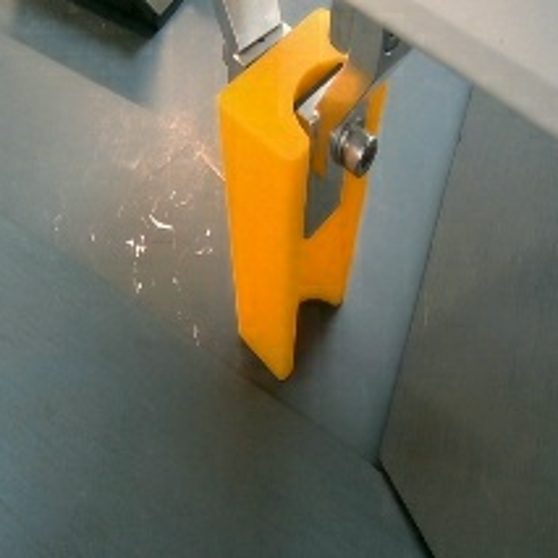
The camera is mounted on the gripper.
camera to the surface at (x=268, y=462) distance pls -> approximately 13.6 centimetres
Distance from camera: which is greater, the surface at (x=465, y=1) or the surface at (x=148, y=318)? -> the surface at (x=148, y=318)
Along the viewing direction, how far away is the surface at (x=237, y=451)? -> approximately 13.3 centimetres
What's the z-distance of the surface at (x=496, y=276) from the camera? -> approximately 17.3 centimetres
Estimate the distance that separates the surface at (x=100, y=520) and the surface at (x=148, y=318). -> approximately 9.0 centimetres
Range to the surface at (x=100, y=520)? -> approximately 9.7 centimetres
How far into the scene is the surface at (x=459, y=223), counting from the camera? -> approximately 20.6 centimetres
